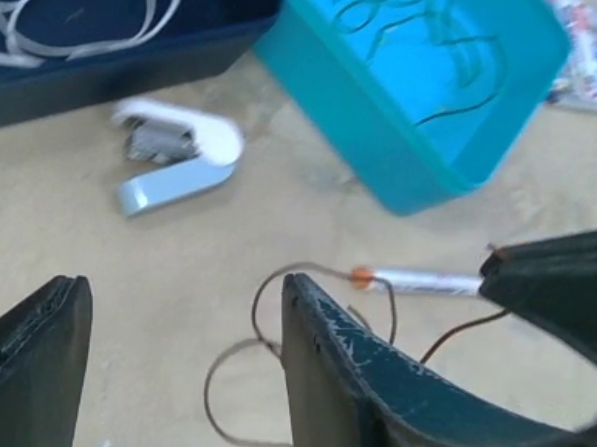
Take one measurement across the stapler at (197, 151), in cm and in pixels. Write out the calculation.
Real size ≈ 5.9 cm
Opposite edges: (127, 157), (243, 148)
Apparent size = √((243 − 127)² + (157 − 148)²) = 116 px
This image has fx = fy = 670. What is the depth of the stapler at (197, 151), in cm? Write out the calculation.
Distance = focal length × real size / apparent size = 670 × 5.9 / 116 = 34.1 cm
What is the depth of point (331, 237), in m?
0.39
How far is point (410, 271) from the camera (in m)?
0.40
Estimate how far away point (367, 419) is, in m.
0.07
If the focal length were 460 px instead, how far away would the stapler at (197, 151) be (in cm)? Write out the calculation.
Distance = focal length × real size / apparent size = 460 × 5.9 / 116 = 23.4 cm
